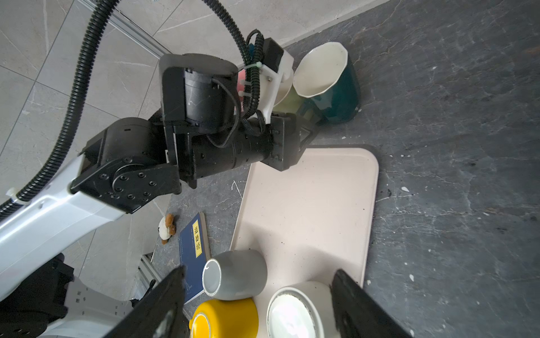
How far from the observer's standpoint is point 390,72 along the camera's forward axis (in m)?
0.32

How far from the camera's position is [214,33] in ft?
1.97

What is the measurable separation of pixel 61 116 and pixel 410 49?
87.4cm

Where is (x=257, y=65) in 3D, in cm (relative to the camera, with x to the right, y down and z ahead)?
(-0.3, -10.9, 21.4)

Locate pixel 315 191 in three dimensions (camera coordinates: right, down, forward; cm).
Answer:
(10.3, 3.9, 34.7)

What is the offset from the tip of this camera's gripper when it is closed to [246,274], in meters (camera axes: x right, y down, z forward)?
(-0.025, 0.123, 0.241)

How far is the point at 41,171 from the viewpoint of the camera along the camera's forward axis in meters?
0.17

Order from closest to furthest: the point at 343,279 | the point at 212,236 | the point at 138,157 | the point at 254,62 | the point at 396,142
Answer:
the point at 343,279
the point at 138,157
the point at 254,62
the point at 396,142
the point at 212,236

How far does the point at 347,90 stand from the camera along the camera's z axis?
276mm

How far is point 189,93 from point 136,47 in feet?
2.43

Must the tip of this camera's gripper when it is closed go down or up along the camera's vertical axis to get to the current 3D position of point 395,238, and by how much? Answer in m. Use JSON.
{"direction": "down", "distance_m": 0.036}

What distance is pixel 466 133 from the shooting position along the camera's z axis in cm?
23.9

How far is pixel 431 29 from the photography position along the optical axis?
0.30m

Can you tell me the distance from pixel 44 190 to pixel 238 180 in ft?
1.17

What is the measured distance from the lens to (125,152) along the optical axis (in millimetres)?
167

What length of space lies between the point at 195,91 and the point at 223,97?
0.02 meters

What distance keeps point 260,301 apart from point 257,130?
0.30m

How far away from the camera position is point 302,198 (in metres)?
0.36

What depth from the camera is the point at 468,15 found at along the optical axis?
0.27 meters

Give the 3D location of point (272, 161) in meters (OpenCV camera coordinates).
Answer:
(0.018, -0.010, 0.262)

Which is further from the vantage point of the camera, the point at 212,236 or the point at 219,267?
the point at 212,236

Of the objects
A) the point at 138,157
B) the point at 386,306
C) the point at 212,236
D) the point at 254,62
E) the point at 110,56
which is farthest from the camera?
the point at 110,56

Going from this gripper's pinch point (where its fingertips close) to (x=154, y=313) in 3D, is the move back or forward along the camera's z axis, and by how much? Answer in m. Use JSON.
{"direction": "back", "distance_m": 0.026}

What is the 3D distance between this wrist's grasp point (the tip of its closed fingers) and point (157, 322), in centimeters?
4.6

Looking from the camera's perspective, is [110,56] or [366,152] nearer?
[366,152]

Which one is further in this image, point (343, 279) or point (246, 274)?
point (246, 274)

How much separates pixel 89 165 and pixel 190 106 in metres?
0.11
